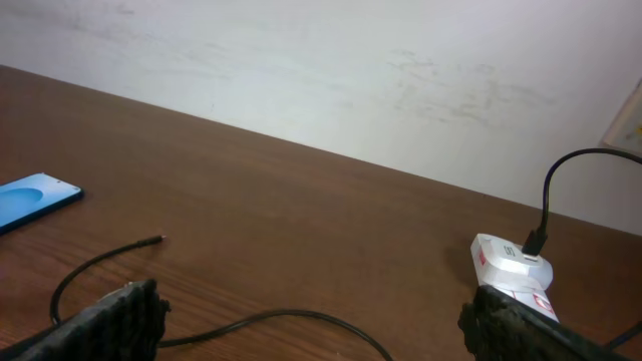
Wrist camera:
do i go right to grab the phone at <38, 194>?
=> No
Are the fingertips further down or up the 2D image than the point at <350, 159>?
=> Down
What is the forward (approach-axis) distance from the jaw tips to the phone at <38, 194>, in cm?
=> 25.5
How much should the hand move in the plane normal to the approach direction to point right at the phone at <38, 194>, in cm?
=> 32.3 left / 9.8 down
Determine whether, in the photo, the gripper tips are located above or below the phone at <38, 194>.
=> Below
